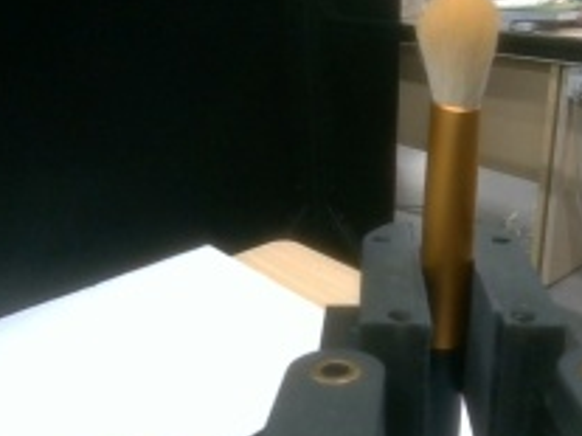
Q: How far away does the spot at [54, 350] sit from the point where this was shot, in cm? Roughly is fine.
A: Approx. 49 cm.
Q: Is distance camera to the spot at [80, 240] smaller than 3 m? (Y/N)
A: Y.
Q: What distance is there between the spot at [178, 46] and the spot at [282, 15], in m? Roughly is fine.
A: Approx. 0.28 m.
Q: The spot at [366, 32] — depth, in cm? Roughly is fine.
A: Approx. 136 cm.
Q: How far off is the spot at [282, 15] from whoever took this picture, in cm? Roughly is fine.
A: Approx. 142 cm.
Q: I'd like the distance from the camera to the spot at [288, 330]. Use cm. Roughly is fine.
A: Approx. 50 cm.
